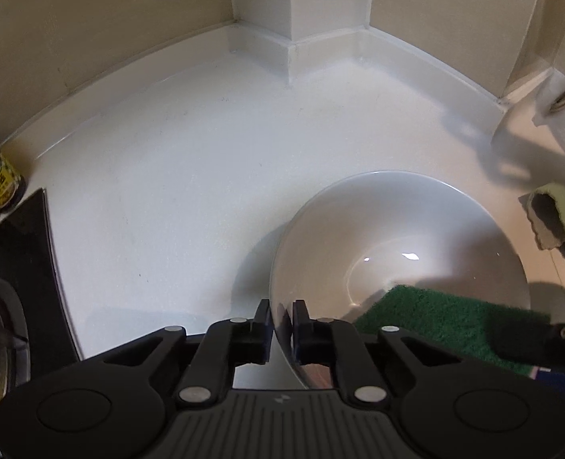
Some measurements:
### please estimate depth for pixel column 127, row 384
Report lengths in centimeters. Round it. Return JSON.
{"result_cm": 5}

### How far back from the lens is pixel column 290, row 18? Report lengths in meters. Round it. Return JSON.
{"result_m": 0.24}

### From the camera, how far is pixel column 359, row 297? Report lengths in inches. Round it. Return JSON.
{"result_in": 7}

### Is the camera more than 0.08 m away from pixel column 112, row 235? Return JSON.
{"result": true}

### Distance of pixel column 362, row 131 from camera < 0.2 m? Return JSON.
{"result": false}

